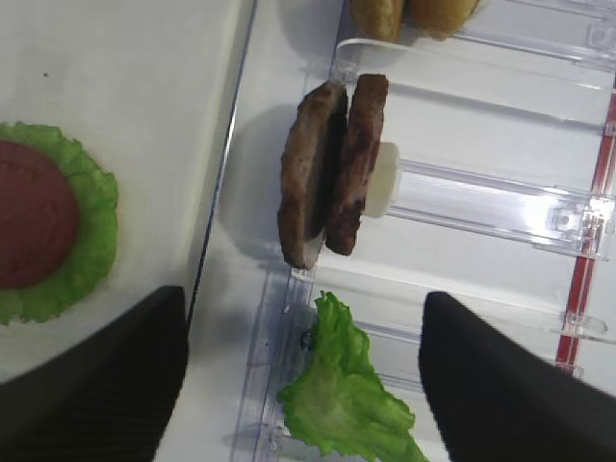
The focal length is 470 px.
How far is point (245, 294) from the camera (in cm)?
29.2
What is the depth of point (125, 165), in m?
0.291
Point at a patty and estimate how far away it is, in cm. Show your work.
Pixel: (39, 209)
Edge pixels: (39, 152), (39, 281)
Apparent size = 281 - 152 = 129 px
Real size ≈ 7.3 cm
Depth = focal length * real size / apparent size = 470 * 7.3 / 129 = 26.6 cm
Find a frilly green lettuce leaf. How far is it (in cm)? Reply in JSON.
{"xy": [39, 302], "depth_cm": 27.3}
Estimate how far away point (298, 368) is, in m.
0.290
